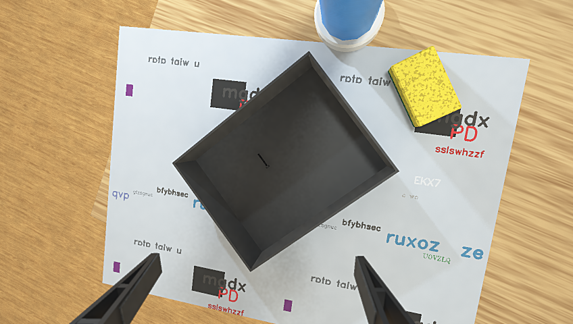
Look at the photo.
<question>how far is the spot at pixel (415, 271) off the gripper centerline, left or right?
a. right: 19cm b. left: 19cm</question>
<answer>a</answer>
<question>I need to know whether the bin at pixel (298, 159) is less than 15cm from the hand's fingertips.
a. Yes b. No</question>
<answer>b</answer>
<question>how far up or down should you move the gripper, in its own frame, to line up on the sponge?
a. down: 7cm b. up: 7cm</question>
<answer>b</answer>
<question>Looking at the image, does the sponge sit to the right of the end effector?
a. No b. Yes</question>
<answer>b</answer>
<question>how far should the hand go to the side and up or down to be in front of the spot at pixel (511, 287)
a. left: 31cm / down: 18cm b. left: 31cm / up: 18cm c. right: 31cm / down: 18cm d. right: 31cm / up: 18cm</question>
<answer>c</answer>
